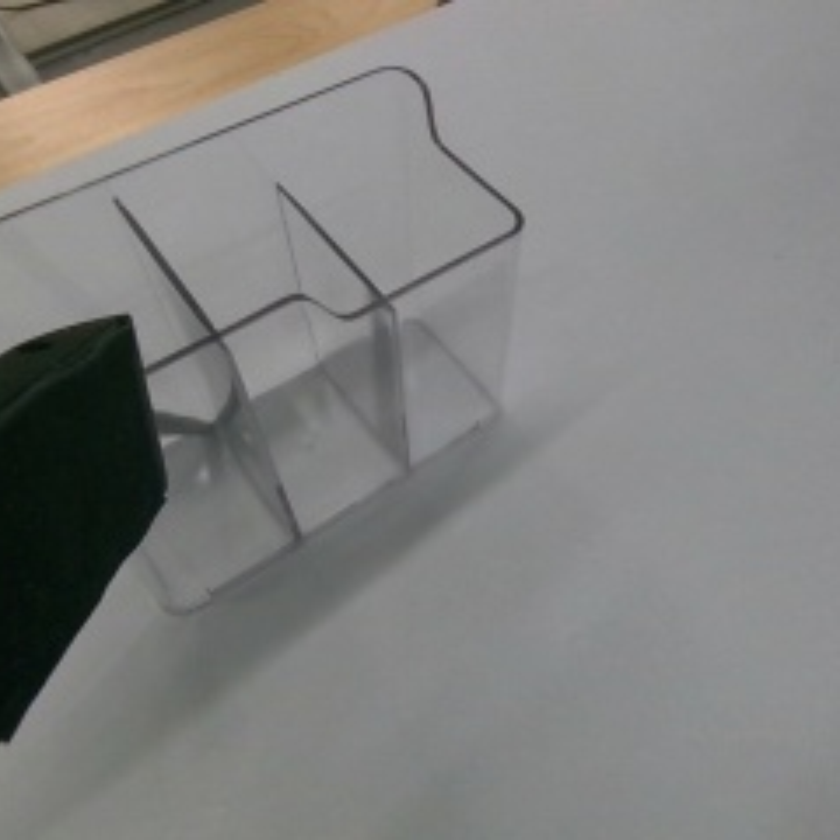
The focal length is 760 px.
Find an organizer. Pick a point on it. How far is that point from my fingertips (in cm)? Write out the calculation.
Where the fingertips would meet: pixel (513, 387), depth ~ 10.8 cm
Organizer: pixel (302, 246), depth ~ 21.6 cm
Ahead = object depth - fingertip depth = 21.6 - 10.8 = 10.8 cm
Right of the fingertips ~ -5.5 cm
Down from the fingertips ~ -4.5 cm
Distance = sqrt(ahead**2 + right**2 + down**2) = sqrt(10.8**2 + (-5.5)**2 + (-4.5)**2) = 12.9 cm
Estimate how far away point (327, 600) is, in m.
0.227
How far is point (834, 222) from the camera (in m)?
0.325
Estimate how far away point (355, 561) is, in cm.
23.4
